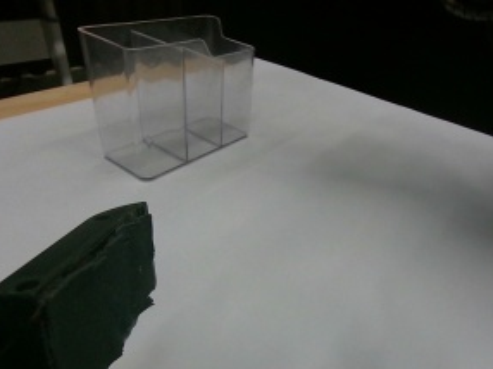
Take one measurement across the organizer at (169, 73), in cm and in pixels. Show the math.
True size ≈ 13.3 cm
Edges: (93, 104), (251, 90)
Size in the image = sqrt((251 - 93)^2 + (104 - 90)^2) = 159 px
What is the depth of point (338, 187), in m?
0.326
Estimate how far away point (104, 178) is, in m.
0.295
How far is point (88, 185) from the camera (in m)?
0.284
